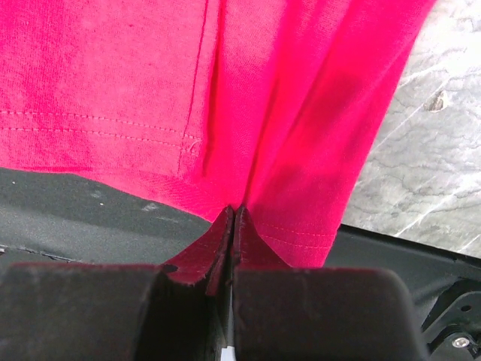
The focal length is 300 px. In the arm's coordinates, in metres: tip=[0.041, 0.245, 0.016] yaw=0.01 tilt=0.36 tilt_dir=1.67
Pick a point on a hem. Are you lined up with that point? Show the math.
Hem: pixel (302, 241)
Where the gripper would land: (236, 209)
Gap right in the image ≈ 0.034 m
Gap up in the image ≈ -0.011 m
Image right, in the arm's axes = (cos(yaw), sin(yaw)) = (cos(0.01), sin(0.01)) = (1.000, 0.010)
Image up, in the arm's axes = (-sin(yaw), cos(yaw)) = (-0.010, 1.000)
Move = gap right × image right + gap up × image up = 0.034 × (1.000, 0.010) + (-0.011) × (-0.010, 1.000) = (0.034, -0.011) m
Target = tip + move = (0.041, 0.245) + (0.034, -0.011) = (0.075, 0.234) m
Distance to move = √(0.034² + (-0.011)²) = 0.036 m
Lined up (within 0.02 m)? 0.036 ≥ 0.02, so no
